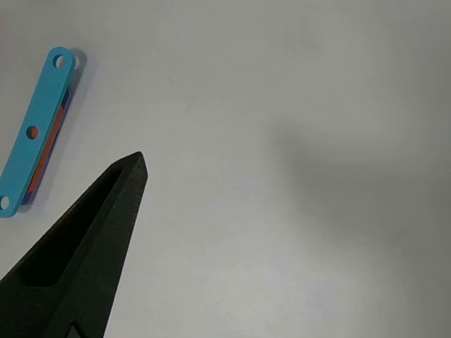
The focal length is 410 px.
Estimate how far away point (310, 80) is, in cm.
24.4
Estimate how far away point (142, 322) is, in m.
0.252
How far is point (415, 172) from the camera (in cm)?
22.9
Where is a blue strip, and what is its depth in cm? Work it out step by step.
Position in the image: (55, 76)
Opposite edges: (0, 216), (67, 49)
Size in the image = √((67 - 0)² + (216 - 49)²) = 180 px
Physical size ≈ 11.7 cm
Depth = focal length × physical size / size in the image = 410 × 11.7 / 180 = 26.6 cm
